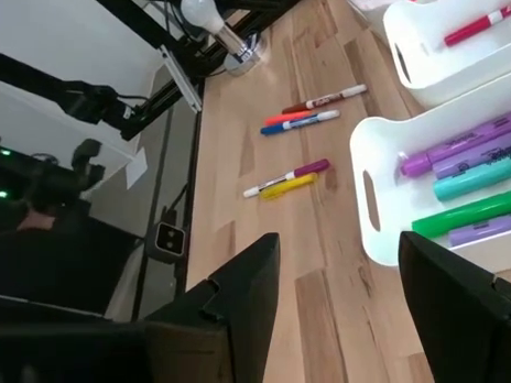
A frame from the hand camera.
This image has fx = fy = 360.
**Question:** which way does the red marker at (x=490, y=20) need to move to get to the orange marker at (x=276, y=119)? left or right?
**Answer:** left

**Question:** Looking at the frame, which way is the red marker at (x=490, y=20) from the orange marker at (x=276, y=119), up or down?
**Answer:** up

